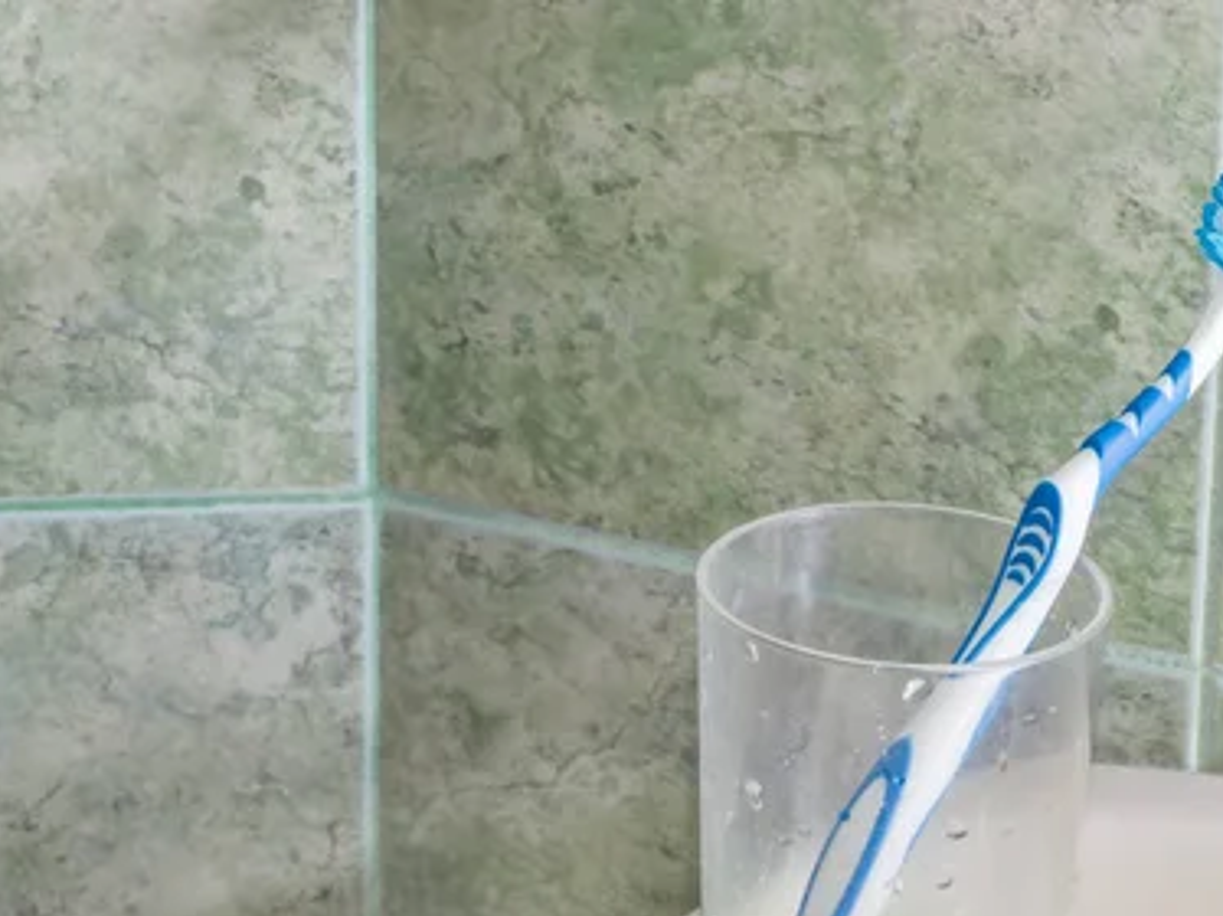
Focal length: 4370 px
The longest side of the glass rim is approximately seventy-one millimetres.
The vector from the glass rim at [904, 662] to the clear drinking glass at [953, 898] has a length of fifty millimetres.
